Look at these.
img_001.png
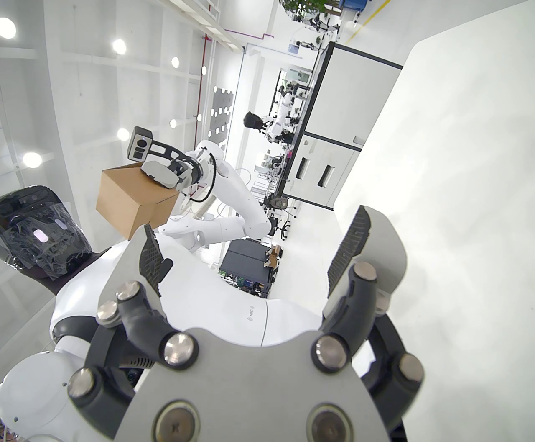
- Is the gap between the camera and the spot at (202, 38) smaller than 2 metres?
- no
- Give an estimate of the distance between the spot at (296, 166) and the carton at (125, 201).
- around 1.00 metres
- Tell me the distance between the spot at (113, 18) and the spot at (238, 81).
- around 3.72 metres
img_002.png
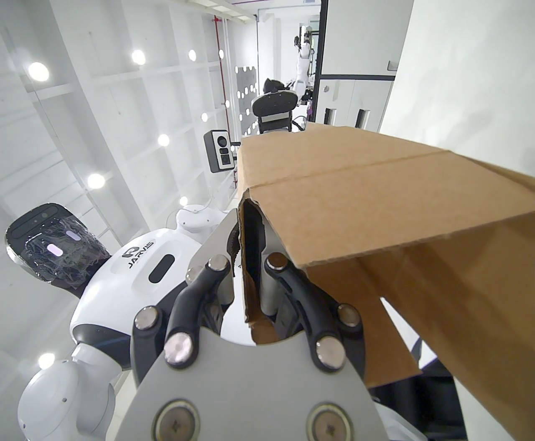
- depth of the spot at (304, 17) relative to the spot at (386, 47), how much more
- around 3.73 metres
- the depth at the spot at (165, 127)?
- around 4.39 metres
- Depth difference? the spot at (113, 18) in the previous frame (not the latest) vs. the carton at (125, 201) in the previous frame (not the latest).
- around 2.78 metres
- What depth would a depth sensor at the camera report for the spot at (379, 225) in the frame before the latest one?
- around 0.09 metres
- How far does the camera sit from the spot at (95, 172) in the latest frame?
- around 3.17 metres
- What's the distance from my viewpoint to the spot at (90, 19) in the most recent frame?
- around 2.71 metres
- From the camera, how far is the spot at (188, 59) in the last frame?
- around 4.71 metres
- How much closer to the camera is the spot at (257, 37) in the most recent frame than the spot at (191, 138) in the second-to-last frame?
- 1.31 metres
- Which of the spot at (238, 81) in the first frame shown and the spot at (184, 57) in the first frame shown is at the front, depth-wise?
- the spot at (184, 57) in the first frame shown
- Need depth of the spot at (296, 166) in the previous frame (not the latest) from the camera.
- around 1.15 metres
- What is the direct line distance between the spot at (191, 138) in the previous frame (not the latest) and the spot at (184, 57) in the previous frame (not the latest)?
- around 2.10 metres
